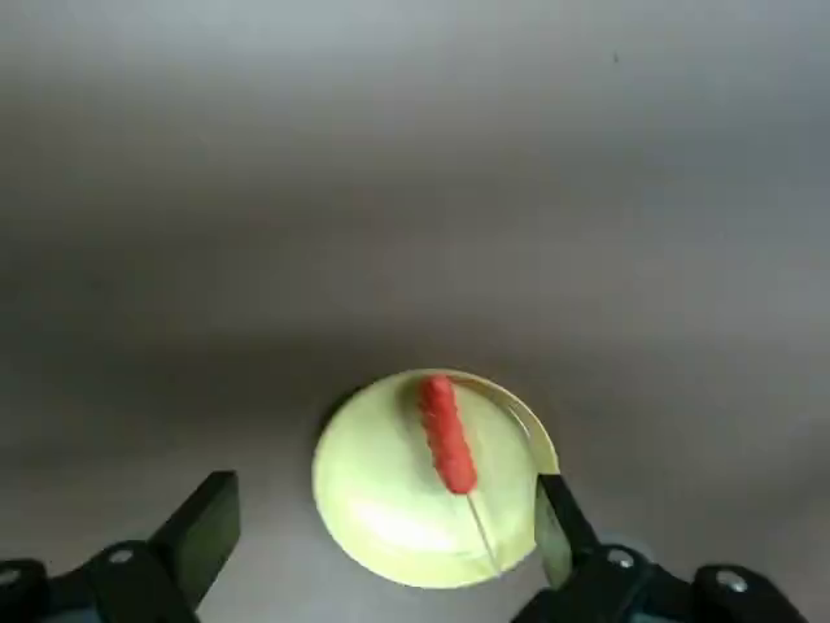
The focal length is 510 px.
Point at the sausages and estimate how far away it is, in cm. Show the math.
Position in the image: (448, 435)
Endpoints: (429, 440), (464, 430)
Size in the image = √((464 − 429)² + (440 − 430)²) = 36 px
True size ≈ 2.6 cm
Distance from the camera = focal length × true size / size in the image = 510 × 2.6 / 36 = 36.8 cm
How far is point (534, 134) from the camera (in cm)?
33.7
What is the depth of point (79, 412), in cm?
39.7
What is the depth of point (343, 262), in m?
0.362
